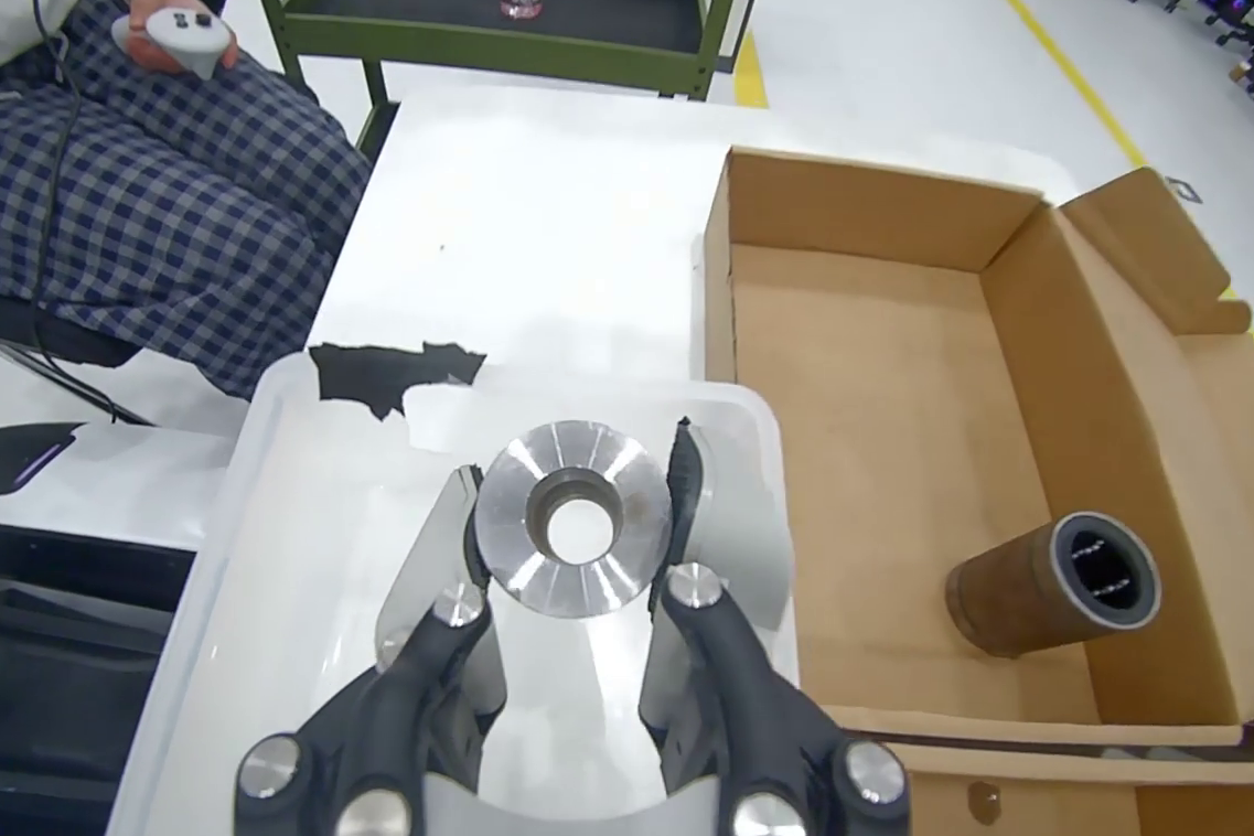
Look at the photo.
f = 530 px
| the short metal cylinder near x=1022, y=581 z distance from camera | 22.3 cm |
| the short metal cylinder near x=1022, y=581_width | 5.1 cm |
